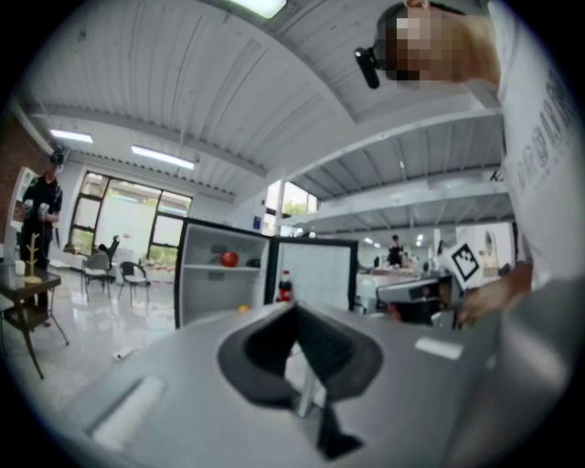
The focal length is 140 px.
- Camera-to-pixel <348, 292> range in inches? Number only.
= 23
- Camera-to-pixel <263, 207> range in inches? Number only.
= 191
- Camera-to-pixel <239, 242> range in inches? Number only.
= 31
- Camera-to-pixel <405, 232> range in inches? Number only.
= 37
- Camera-to-pixel <336, 226> range in inches? Number only.
= 44
- Camera-to-pixel <189, 175> range in inches? Number only.
= 114
